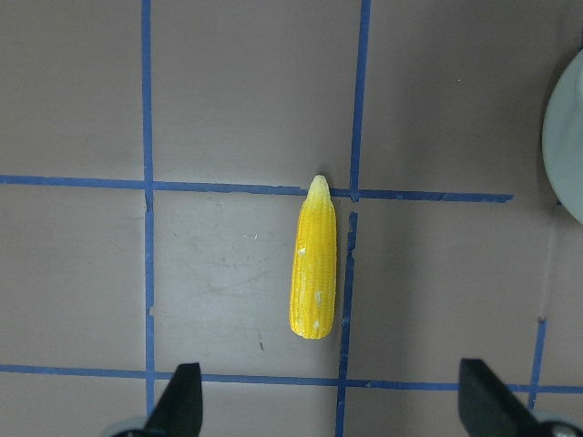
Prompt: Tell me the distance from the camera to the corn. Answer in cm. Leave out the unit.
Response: 45.5

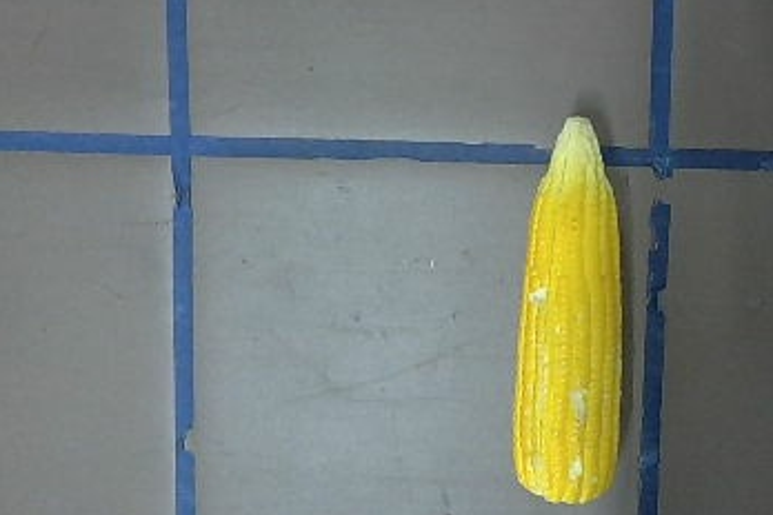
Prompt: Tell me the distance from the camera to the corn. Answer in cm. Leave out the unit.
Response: 46.8

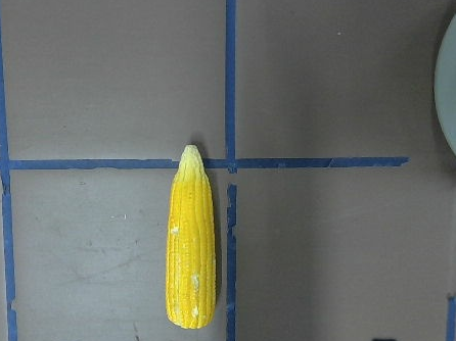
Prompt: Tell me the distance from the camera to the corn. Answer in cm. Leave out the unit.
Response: 45.3

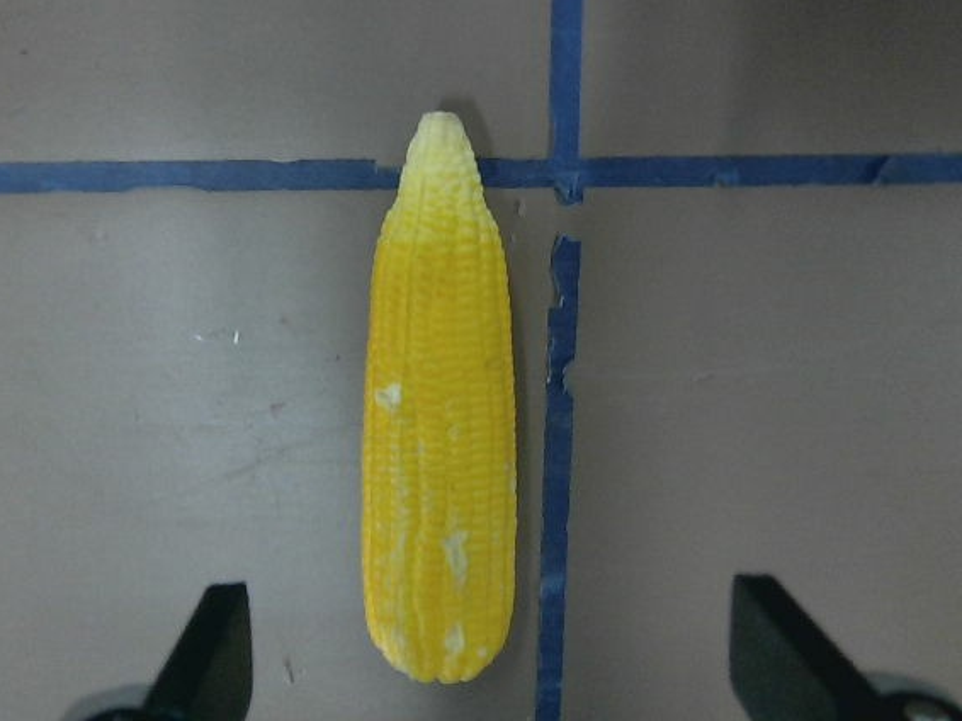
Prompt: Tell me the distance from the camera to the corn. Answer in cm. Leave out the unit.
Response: 23.0

